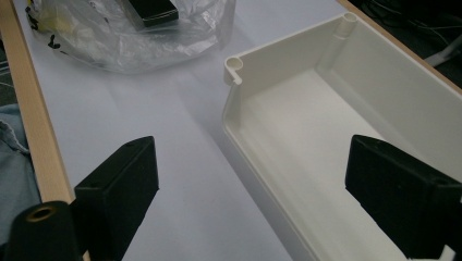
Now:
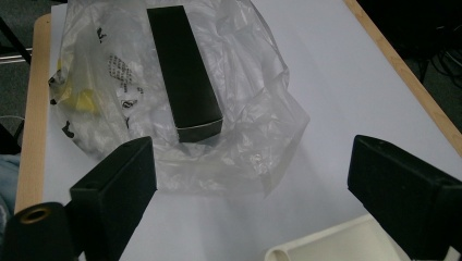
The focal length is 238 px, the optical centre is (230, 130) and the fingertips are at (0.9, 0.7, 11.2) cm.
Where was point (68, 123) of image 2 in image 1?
[52, 37]
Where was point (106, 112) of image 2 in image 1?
[83, 14]
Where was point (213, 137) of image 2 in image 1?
[172, 21]
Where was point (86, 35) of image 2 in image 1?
out of view
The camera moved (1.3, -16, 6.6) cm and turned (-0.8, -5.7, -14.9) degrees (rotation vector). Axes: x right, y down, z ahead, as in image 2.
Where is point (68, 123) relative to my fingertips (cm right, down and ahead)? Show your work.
In image 1: (52, 37)
Lens distortion: small
With the camera's turn undone = (52, 37) rotated by (0.8, 5.7, 14.9) degrees = (113, 1)
Disparity in y = 1 - 123 = -122 px
Pixels from centre = 1 - 130 = -129 px
Depth = (focal length * move down - pixels from centre * move ahead) / disparity = (238 * (-16) - (-129) * 6.6) / (-122) = (-3808 - (-851.4)) / (-122) = -2956.6 / (-122) = 24.2 cm
Right of the camera ~ -16.7 cm
Down from the camera ~ -0.7 cm
From the fingertips = (right, down, depth) - fingertips = (-16.7, -0.7, 24.2) - (0.9, 0.7, 11.2) = (-17.6, -1.4, 13.0) cm
Is that point where the fingertips would close? no
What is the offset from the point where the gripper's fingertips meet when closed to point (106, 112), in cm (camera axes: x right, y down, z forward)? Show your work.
In image 1: (83, 14)
Lens distortion: small
With the camera's turn undone = (83, 14) rotated by (0.8, 5.7, 14.9) degrees = (146, -14)
Disparity in y = -14 - 112 = -126 px
Pixels from centre = -14 - 130 = -144 px
Depth = (focal length * move down - pixels from centre * move ahead) / disparity = (238 * (-16) - (-144) * 6.6) / (-126) = (-3808 - (-950.4)) / (-126) = -2857.6 / (-126) = 22.7 cm
Right of the camera ~ -12.0 cm
Down from the camera ~ -1.7 cm
From the fingertips = (right, down, depth) - fingertips = (-12.0, -1.7, 22.7) - (0.9, 0.7, 11.2) = (-12.9, -2.4, 11.5) cm
Is that point where the fingertips would close? no
